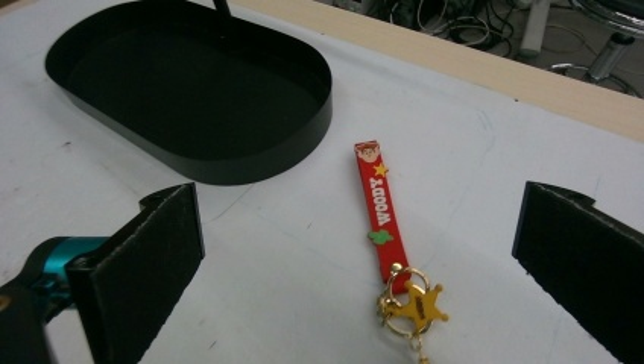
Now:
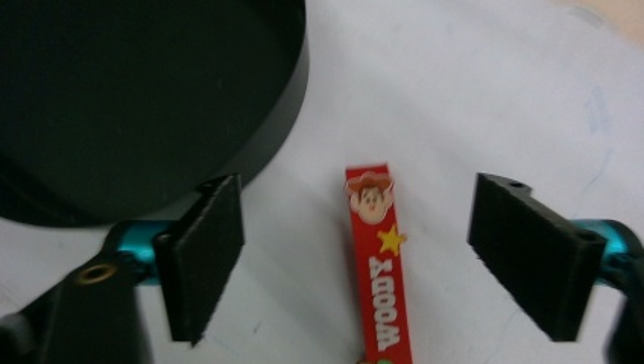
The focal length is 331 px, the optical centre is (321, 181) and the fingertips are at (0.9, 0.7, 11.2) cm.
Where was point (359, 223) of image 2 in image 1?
[363, 162]
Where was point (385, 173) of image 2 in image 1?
[374, 142]
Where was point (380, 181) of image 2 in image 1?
[372, 145]
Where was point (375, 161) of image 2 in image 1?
[370, 139]
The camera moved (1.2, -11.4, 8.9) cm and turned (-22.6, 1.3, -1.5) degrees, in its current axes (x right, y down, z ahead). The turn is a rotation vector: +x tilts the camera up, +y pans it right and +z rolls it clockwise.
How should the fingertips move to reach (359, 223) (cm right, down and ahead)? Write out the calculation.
Match in image 1: (363, 162)
Lens distortion: small
With the camera's turn undone = (363, 162) rotated by (22.6, -1.3, 1.5) degrees = (362, 22)
Shift in y = 22 − 223 = -201 px
Pixels from centre = 22 − 181 = -159 px
Depth = (focal length × move down − pixels from centre × move ahead) ÷ shift = (331 × (-11.4) − (-159) × 8.9) ÷ (-201) = (-3773.4 − (-1415.1)) ÷ (-201) = -2358.3 ÷ (-201) = 11.7 cm
Right of the camera = (x − centre x) × depth ÷ focal length = (359 − 321) × 11.7 ÷ 331 = 1.3 cm
Down from the camera = (y − centre y) × depth ÷ focal length = (223 − 181) × 11.7 ÷ 331 = 1.5 cm
Offset = (right, down, depth) − fingertips = (1.3, 1.5, 11.7) − (0.9, 0.7, 11.2) = (0.4, 0.8, 0.5) cm
Between the fingers? yes
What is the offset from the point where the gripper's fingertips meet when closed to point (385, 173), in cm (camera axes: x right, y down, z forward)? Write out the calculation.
Match in image 1: (374, 142)
Lens distortion: small
With the camera's turn undone = (374, 142) rotated by (22.6, -1.3, 1.5) degrees = (376, -3)
Shift in y = -3 − 173 = -176 px
Pixels from centre = -3 − 181 = -184 px
Depth = (focal length × move down − pixels from centre × move ahead) ÷ shift = (331 × (-11.4) − (-184) × 8.9) ÷ (-176) = (-3773.4 − (-1637.6)) ÷ (-176) = -2135.8 ÷ (-176) = 12.1 cm
Right of the camera = (x − centre x) × depth ÷ focal length = (385 − 321) × 12.1 ÷ 331 = 2.3 cm
Down from the camera = (y − centre y) × depth ÷ focal length = (173 − 181) × 12.1 ÷ 331 = -0.3 cm
Offset = (right, down, depth) − fingertips = (2.3, -0.3, 12.1) − (0.9, 0.7, 11.2) = (1.4, -1.0, 0.9) cm
Between the fingers? maybe
